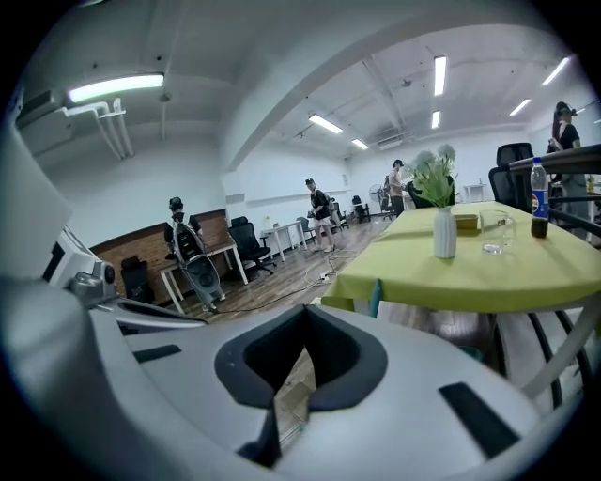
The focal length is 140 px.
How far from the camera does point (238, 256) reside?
2172 millimetres

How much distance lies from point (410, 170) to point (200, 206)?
3.075m

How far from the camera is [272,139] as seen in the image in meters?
3.420

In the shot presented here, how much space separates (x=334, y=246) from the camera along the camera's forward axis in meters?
3.108

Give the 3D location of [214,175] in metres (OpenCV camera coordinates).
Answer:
(-1.862, -1.247, 2.494)

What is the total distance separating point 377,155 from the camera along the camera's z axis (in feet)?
16.035

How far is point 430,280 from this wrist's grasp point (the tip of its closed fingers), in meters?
0.289

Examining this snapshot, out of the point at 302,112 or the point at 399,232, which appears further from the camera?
the point at 302,112

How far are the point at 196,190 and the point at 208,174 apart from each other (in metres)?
0.422

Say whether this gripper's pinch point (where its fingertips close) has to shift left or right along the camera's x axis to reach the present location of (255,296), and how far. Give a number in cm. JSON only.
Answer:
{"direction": "left", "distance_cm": 67.5}

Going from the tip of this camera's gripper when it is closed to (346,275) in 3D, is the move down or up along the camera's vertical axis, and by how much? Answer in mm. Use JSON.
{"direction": "down", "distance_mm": 52}

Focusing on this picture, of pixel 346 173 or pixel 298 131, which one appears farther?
pixel 346 173

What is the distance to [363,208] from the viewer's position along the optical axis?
5.474m

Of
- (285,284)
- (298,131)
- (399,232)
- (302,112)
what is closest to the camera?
(399,232)

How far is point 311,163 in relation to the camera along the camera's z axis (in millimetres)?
4444

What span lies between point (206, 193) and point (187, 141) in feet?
3.903

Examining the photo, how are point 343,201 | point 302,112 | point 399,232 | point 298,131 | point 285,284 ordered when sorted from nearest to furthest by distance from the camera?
point 399,232 < point 285,284 < point 302,112 < point 298,131 < point 343,201

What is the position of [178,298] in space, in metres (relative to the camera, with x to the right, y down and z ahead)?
(-2.360, 1.170, 2.000)

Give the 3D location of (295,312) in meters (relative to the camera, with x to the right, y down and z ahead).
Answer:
(-0.007, 0.056, 0.095)

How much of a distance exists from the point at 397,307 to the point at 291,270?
1781 mm

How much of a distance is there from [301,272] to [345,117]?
4312mm

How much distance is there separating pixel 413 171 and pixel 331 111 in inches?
152.51

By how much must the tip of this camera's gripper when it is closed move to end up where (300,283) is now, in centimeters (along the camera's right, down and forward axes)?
(-5.1, 61.2, 181.5)

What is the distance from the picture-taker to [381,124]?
3.748 metres

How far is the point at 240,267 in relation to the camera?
2.194 meters

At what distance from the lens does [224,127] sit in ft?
6.791
